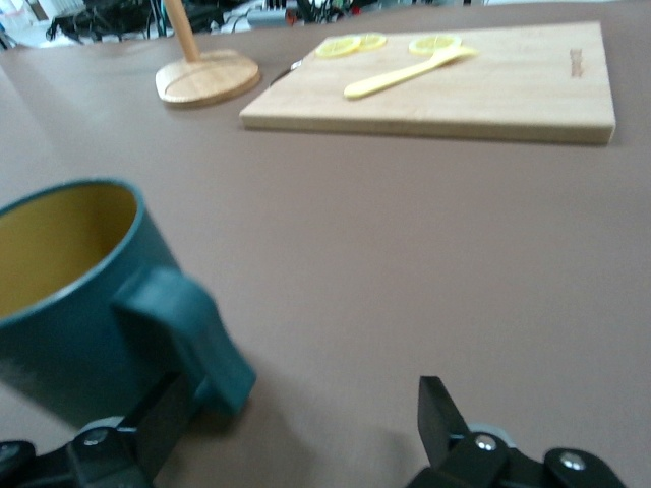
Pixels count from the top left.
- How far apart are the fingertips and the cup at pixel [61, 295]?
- 9.7cm
